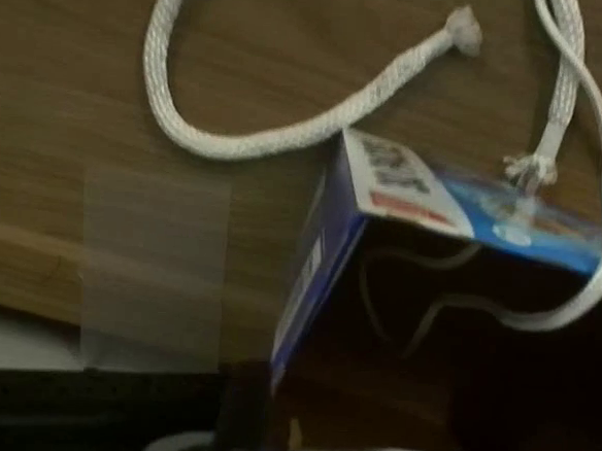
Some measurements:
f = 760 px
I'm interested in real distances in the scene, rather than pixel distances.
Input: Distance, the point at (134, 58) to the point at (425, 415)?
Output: 0.300 metres.
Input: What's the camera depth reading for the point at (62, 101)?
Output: 0.482 metres.
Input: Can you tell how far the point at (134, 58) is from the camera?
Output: 0.474 metres.
